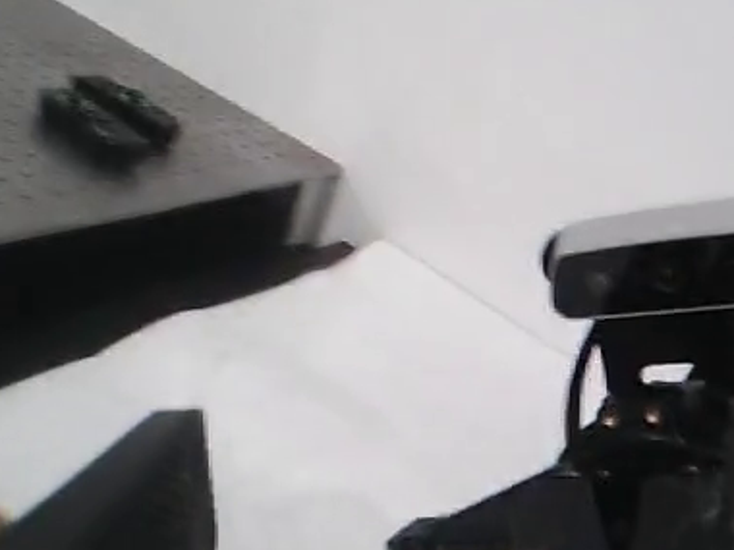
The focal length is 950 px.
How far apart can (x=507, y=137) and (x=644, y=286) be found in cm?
59.1

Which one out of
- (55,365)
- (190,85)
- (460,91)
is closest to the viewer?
(55,365)

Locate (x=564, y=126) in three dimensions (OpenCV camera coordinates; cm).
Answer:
(17.1, -12.8, 80.5)

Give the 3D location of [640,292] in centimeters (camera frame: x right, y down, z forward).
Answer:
(7.6, 0.5, 26.1)

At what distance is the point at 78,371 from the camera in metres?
0.603

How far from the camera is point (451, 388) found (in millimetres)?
742

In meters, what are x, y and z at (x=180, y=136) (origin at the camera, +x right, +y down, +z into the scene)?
(-0.162, -0.122, 0.847)

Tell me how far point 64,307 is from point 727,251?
0.522 m

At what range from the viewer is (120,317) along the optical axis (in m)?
0.690

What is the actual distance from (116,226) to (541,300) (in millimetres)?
380

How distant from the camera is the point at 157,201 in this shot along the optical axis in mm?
718

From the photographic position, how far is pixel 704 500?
0.699 ft

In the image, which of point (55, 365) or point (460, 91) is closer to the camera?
point (55, 365)

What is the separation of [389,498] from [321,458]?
5.0 centimetres

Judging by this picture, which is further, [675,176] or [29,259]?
[675,176]

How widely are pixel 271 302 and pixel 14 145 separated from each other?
0.217 metres

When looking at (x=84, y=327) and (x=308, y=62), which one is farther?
(x=308, y=62)

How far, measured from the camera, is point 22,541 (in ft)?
0.294

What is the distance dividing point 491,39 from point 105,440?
0.470 metres

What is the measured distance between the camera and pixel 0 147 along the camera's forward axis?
0.701 m

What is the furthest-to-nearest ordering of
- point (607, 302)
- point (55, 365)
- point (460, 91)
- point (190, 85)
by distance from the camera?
point (190, 85) → point (460, 91) → point (55, 365) → point (607, 302)

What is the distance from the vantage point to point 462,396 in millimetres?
741

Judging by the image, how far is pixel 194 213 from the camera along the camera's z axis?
29.58 inches
